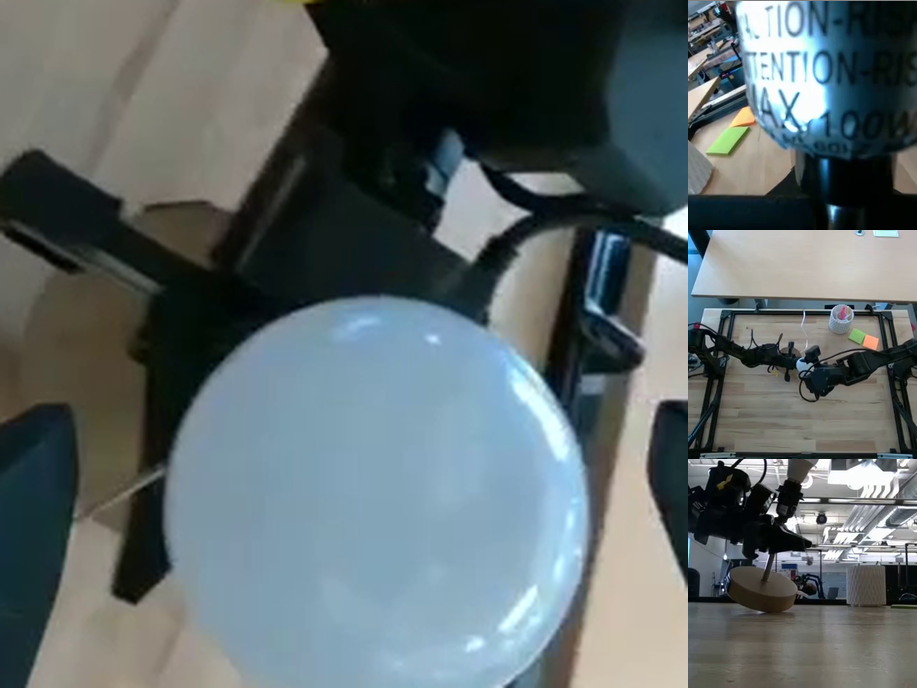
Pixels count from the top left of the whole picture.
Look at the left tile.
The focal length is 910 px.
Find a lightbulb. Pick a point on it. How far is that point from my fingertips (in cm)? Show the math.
Where the fingertips would meet: pixel (373, 440), depth: about 10.9 cm
Lightbulb: pixel (373, 513), depth: about 13.3 cm
Forward = object depth - fingertip depth = 13.3 - 10.9 = 2.4 cm
Right of the fingertips: about 0.2 cm
Down from the fingertips: about 1.5 cm
Total distance = sqrt(forward^2 + right^2 + down^2) = sqrt(2.4^2 + 0.2^2 + 1.5^2) = 2.8 cm
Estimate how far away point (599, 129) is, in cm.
22.0
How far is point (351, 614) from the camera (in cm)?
13.1
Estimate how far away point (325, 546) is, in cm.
13.3
